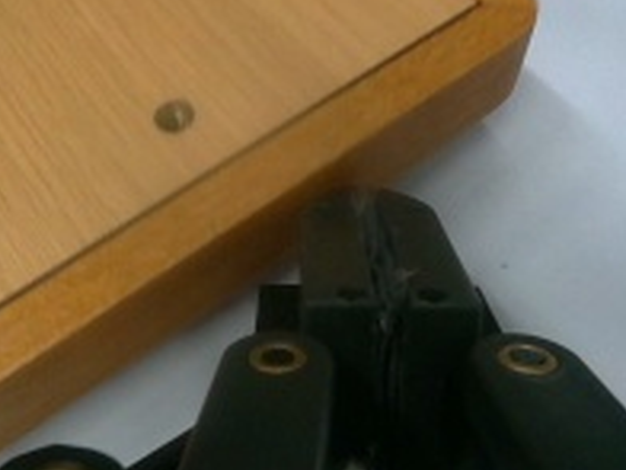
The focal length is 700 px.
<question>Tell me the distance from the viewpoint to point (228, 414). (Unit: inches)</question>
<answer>2.4 inches</answer>
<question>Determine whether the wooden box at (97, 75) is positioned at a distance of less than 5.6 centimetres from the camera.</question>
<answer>No</answer>
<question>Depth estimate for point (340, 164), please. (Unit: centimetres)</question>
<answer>10.5 centimetres</answer>
